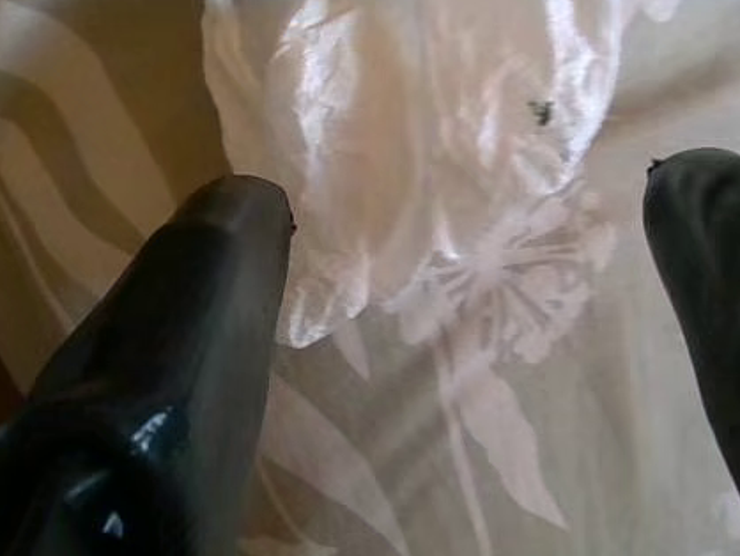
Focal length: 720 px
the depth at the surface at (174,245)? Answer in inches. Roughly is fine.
3 inches
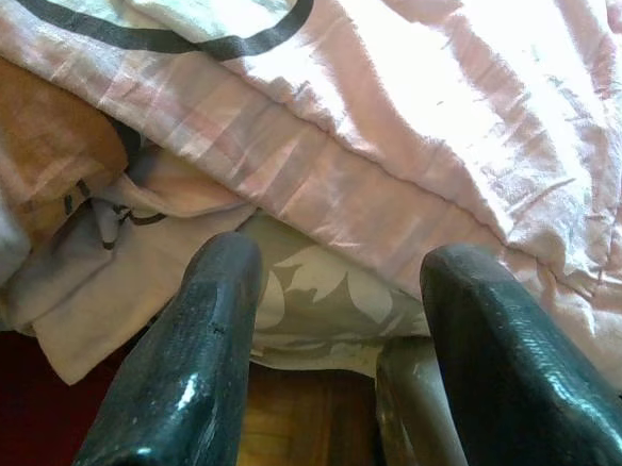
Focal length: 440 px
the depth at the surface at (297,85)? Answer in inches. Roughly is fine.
9 inches
